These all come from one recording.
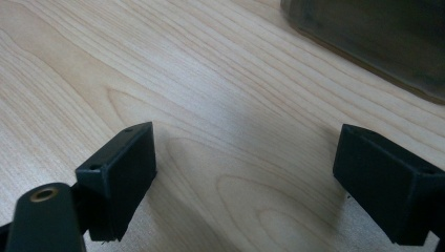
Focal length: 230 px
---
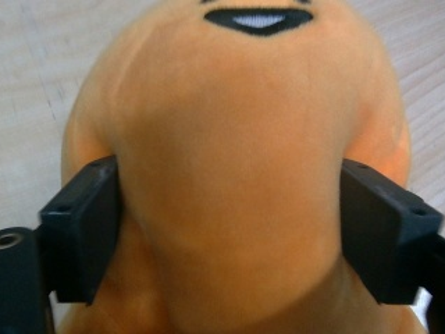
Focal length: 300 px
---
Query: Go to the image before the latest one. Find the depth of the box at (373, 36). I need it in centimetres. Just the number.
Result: 13.2
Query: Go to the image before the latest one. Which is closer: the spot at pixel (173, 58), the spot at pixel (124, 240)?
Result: spot at pixel (124, 240)
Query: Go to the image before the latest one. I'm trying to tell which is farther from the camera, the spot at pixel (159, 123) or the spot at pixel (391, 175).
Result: spot at pixel (159, 123)
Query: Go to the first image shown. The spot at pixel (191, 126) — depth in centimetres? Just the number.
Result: 11.2
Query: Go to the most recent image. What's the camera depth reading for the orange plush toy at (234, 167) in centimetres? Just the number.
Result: 8.8
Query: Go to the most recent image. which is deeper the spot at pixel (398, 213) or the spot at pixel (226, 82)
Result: spot at pixel (226, 82)
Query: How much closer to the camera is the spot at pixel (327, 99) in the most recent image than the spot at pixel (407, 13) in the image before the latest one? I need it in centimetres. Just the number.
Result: 2.4
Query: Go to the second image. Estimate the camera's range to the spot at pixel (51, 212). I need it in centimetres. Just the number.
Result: 6.4
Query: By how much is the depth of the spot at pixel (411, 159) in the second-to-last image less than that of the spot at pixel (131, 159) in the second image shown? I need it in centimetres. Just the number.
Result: 3.2
